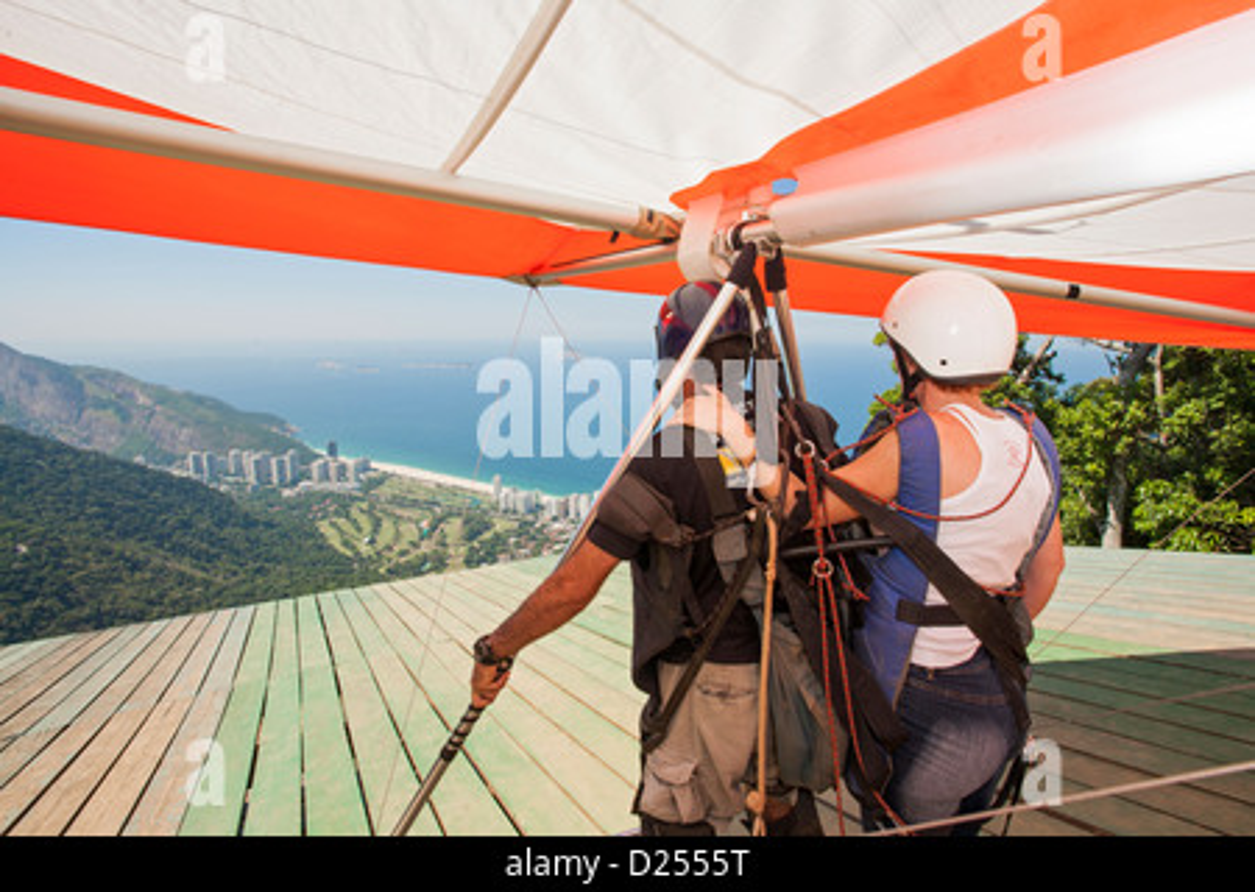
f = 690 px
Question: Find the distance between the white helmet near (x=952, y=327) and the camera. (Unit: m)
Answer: 1.43 meters

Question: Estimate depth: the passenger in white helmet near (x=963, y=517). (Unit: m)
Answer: 1.33 meters

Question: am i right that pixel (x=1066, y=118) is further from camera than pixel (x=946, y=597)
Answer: nope

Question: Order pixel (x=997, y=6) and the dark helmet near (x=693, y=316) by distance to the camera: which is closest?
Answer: pixel (x=997, y=6)

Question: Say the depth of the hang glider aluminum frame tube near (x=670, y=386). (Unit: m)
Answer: 1.32 meters

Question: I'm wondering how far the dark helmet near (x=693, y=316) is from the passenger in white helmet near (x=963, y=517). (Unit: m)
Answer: 0.67 meters

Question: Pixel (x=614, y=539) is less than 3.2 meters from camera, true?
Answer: yep

